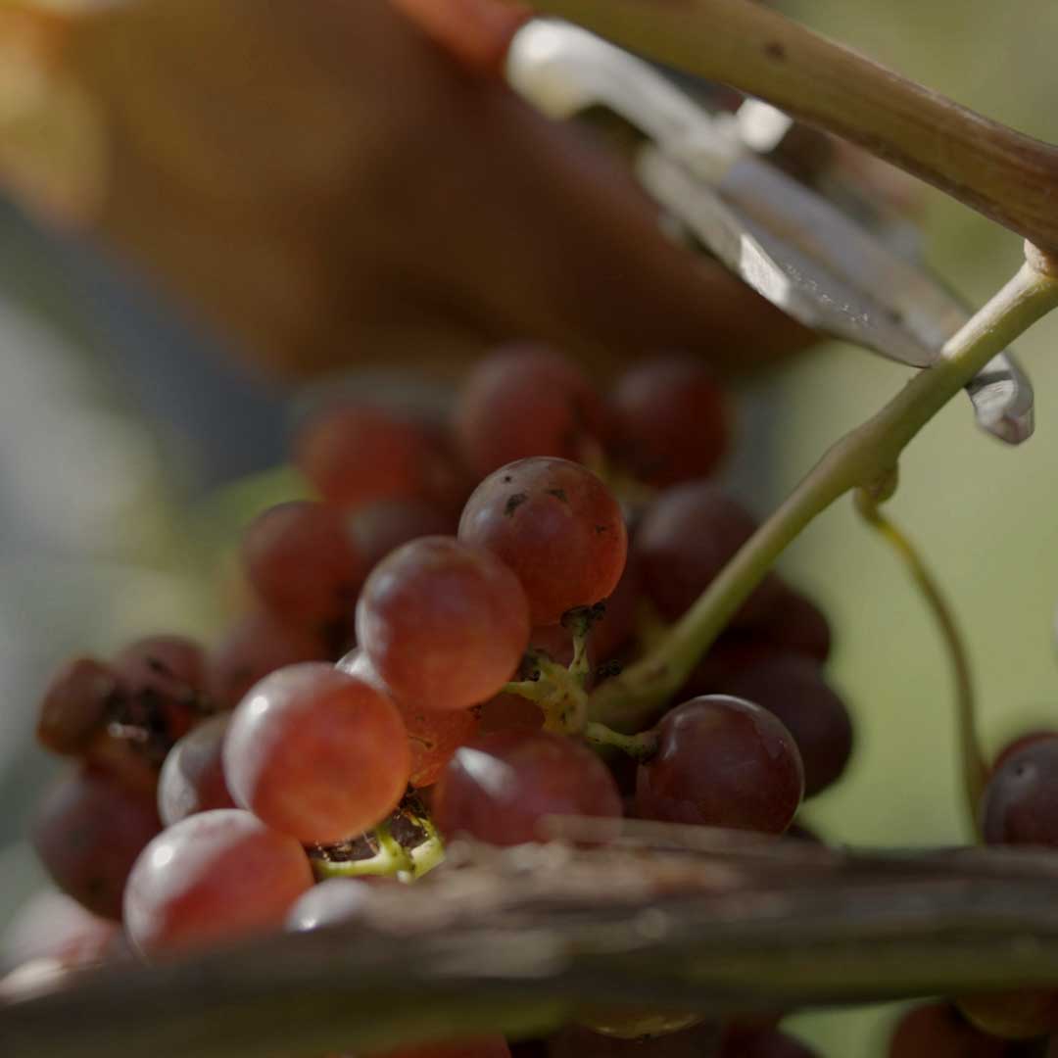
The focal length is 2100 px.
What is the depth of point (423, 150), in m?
0.301
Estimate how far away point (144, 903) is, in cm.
17.4
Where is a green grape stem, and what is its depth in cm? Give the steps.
Location: (951, 645)
Opposite edges: (862, 489), (977, 825)
Apparent size = sqrt((977 - 862)^2 + (825 - 489)^2) = 355 px
Physical size ≈ 3.6 cm
Distance from the camera = focal length * physical size / apparent size = 2100 * 3.6 / 355 = 21.3 cm
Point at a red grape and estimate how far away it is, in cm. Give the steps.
Location: (212, 883)
Opposite edges: (124, 916), (303, 848)
Apparent size = sqrt((303 - 124)^2 + (916 - 848)^2) = 191 px
Physical size ≈ 1.6 cm
Distance from the camera = focal length * physical size / apparent size = 2100 * 1.6 / 191 = 17.6 cm
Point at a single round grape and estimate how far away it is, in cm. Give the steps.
Location: (519, 786)
Opposite edges: (435, 796), (610, 776)
Apparent size = sqrt((610 - 435)^2 + (796 - 776)^2) = 176 px
Physical size ≈ 1.4 cm
Distance from the camera = focal length * physical size / apparent size = 2100 * 1.4 / 176 = 16.7 cm
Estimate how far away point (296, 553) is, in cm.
23.2
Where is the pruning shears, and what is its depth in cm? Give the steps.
Location: (762, 214)
Opposite edges: (525, 27), (1033, 421)
Apparent size = sqrt((1033 - 525)^2 + (421 - 27)^2) = 643 px
Physical size ≈ 6.9 cm
Distance from the camera = focal length * physical size / apparent size = 2100 * 6.9 / 643 = 22.5 cm
